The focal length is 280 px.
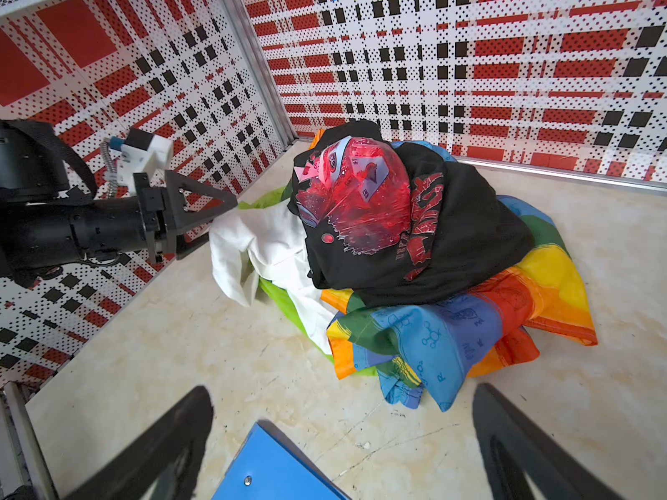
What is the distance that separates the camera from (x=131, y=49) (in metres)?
0.507

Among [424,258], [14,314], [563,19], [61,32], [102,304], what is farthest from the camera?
[102,304]

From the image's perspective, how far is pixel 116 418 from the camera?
1.335ft

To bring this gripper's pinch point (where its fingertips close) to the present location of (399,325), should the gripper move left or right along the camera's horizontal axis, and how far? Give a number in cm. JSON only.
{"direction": "right", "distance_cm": 5.9}

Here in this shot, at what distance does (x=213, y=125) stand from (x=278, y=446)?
627 millimetres

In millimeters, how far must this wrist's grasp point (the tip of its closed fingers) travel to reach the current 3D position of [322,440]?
266

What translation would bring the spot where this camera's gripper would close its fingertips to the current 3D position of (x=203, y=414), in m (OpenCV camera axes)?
(-0.053, 0.011, 0.016)

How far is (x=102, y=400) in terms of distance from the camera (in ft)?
1.419

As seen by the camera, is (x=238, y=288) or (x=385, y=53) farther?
(x=385, y=53)

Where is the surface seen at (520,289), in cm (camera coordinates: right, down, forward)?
(17.7, 3.5, 25.9)

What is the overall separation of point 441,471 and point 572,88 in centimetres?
51.3

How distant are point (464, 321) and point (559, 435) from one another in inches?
5.73

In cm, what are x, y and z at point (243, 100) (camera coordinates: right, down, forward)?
(-22.2, -34.9, 69.9)

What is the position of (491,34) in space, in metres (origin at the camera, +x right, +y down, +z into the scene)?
(0.239, -0.305, 0.407)

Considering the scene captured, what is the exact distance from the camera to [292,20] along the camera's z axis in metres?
0.569

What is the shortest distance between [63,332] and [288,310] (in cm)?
45.6

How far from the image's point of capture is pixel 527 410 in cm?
27.7

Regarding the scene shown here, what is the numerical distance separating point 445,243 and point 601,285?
23.3 centimetres

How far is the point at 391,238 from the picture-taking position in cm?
27.2

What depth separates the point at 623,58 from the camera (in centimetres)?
34.6

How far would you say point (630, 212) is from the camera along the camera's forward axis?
36.9 cm

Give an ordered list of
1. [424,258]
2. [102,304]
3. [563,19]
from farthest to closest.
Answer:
[102,304]
[563,19]
[424,258]

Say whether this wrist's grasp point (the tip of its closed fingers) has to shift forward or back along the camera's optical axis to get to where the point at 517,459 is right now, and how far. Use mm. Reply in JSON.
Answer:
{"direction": "back", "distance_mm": 27}

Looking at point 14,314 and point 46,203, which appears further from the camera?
point 14,314

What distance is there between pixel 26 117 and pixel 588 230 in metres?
0.824

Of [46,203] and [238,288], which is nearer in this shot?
[46,203]

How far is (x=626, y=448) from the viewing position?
240 millimetres
